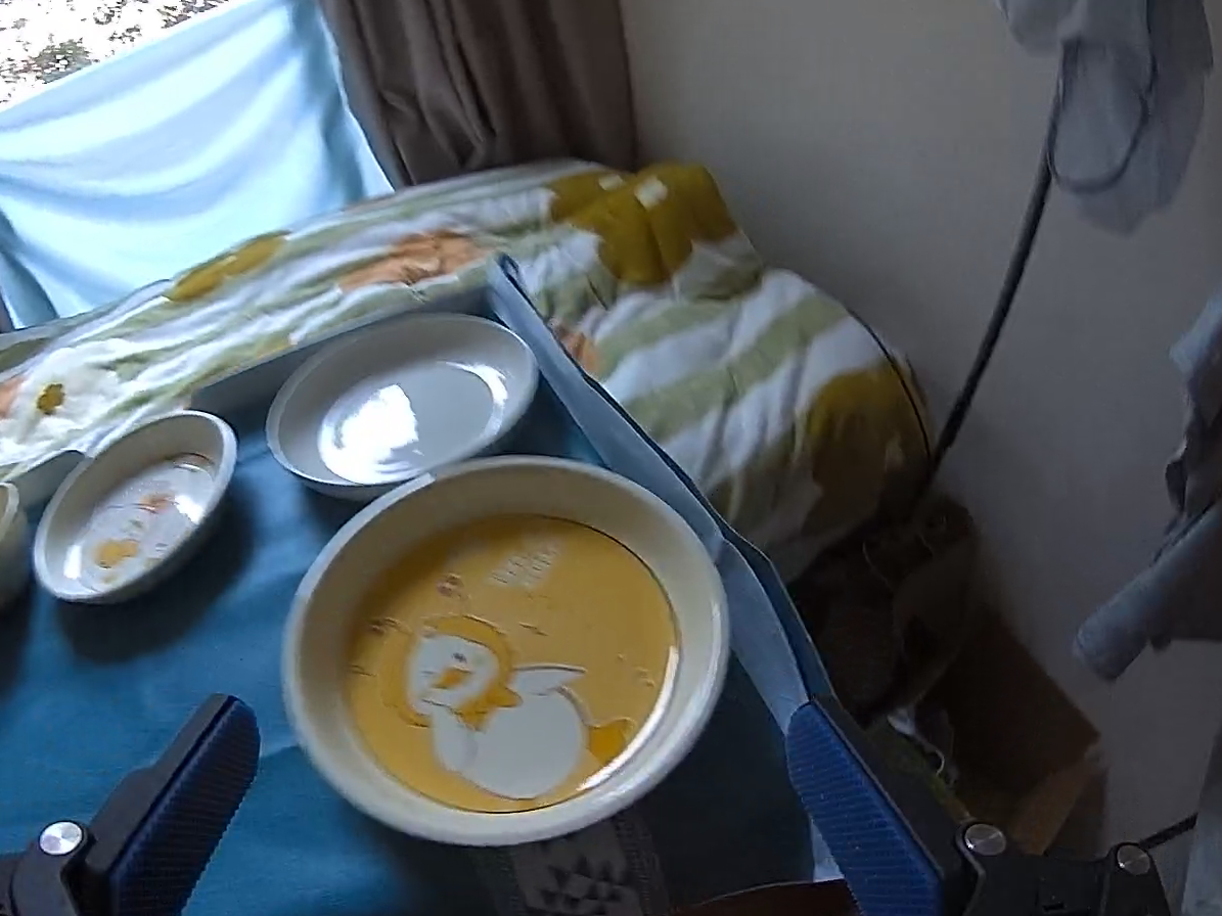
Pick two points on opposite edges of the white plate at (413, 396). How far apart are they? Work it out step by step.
Actual size ≈ 18.2 cm
Opposite edges: (272, 451), (527, 348)
Apparent size = sqrt((527 - 272)^2 + (451 - 348)^2) = 275 px
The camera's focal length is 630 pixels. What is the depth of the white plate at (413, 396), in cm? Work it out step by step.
Distance from the camera = focal length * actual size / apparent size = 630 * 18.2 / 275 = 41.7 cm
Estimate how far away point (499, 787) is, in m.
0.232
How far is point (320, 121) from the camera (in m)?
1.302
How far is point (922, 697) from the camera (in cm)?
79.2
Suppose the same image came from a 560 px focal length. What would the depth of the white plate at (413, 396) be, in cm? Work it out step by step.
Distance from the camera = focal length * actual size / apparent size = 560 * 18.2 / 275 = 37.1 cm
